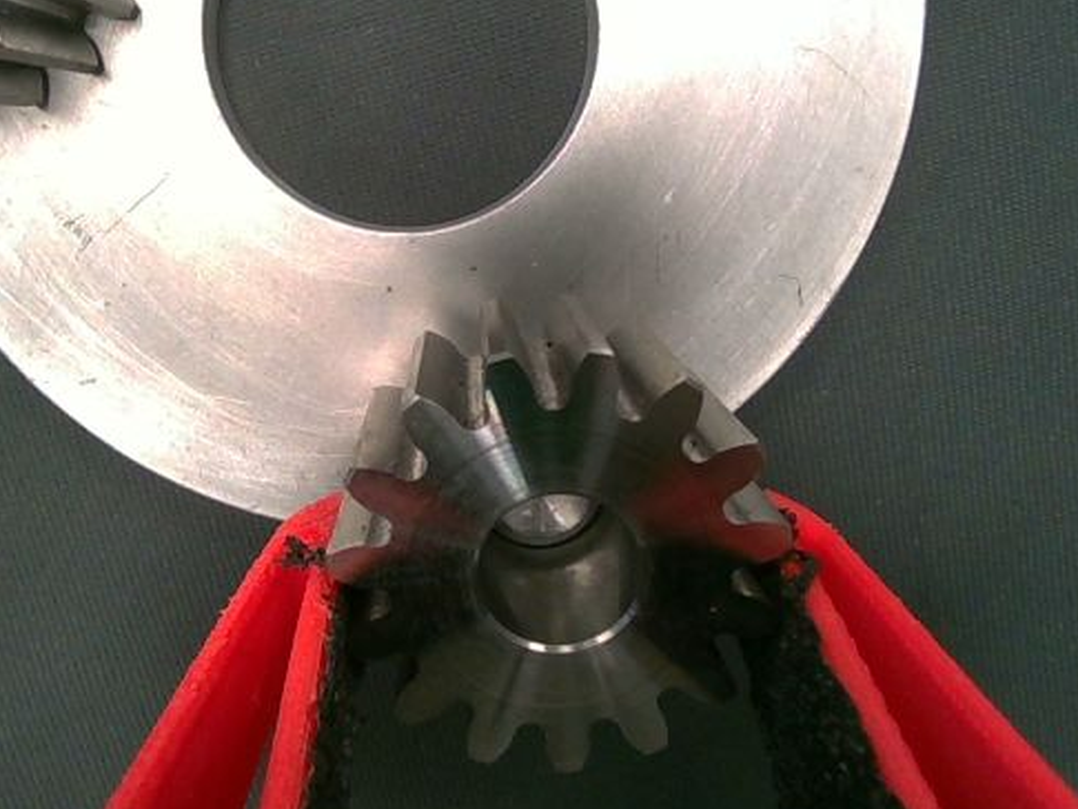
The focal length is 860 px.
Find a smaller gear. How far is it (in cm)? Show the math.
Location: (555, 524)
Edge pixels: (505, 750), (619, 335)
Size in pixels = sqrt((619 - 505)^2 + (750 - 335)^2) = 430 px
Real size: about 4.1 cm
Distance from the camera = focal length * real size / size in pixels = 860 * 4.1 / 430 = 8.2 cm
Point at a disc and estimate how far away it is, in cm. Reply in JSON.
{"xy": [205, 318], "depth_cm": 11.7}
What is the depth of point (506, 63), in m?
0.12
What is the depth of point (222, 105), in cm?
11.4
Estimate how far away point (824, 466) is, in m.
0.13
